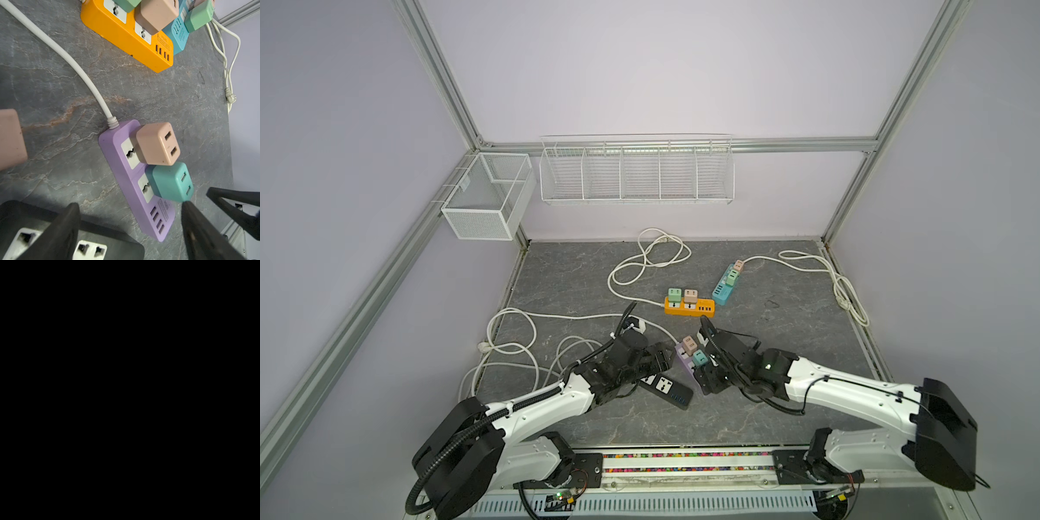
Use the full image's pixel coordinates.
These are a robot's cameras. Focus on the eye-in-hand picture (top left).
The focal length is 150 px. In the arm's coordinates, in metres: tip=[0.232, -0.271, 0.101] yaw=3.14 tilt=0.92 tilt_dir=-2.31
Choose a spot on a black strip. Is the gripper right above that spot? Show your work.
Black strip: at (88, 247)
Where the gripper would land: (72, 188)
Gap right in the image: about 0.006 m
Gap up in the image: about -0.044 m
Image right, in the arm's axes = (cos(yaw), sin(yaw)) = (cos(3.14), sin(3.14)) = (-1.000, 0.002)
Image up, in the arm's axes = (-sin(yaw), cos(yaw)) = (-0.002, -1.000)
Move = gap right * image right + gap up * image up = 0.006 * (-1.000, 0.002) + (-0.044) * (-0.002, -1.000) = (-0.006, 0.044) m
Target = tip + move = (0.232, -0.271) + (-0.006, 0.044) = (0.226, -0.227) m
Distance to move = sqrt((-0.006)^2 + 0.044^2) = 0.044 m
Lined up (within 0.02 m)? 0.044 >= 0.02, so no
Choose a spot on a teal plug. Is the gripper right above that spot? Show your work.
Teal plug: at (171, 182)
Where the gripper would land: (72, 188)
Gap right in the image: about 0.085 m
Gap up in the image: about 0.005 m
Image right, in the arm's axes = (cos(yaw), sin(yaw)) = (cos(3.14), sin(3.14)) = (-1.000, 0.002)
Image up, in the arm's axes = (-sin(yaw), cos(yaw)) = (-0.002, -1.000)
Move = gap right * image right + gap up * image up = 0.085 * (-1.000, 0.002) + 0.005 * (-0.002, -1.000) = (-0.085, -0.005) m
Target = tip + move = (0.232, -0.271) + (-0.085, -0.005) = (0.147, -0.276) m
Distance to move = sqrt((-0.085)^2 + (-0.005)^2) = 0.085 m
Lined up (within 0.02 m)? 0.085 >= 0.02, so no
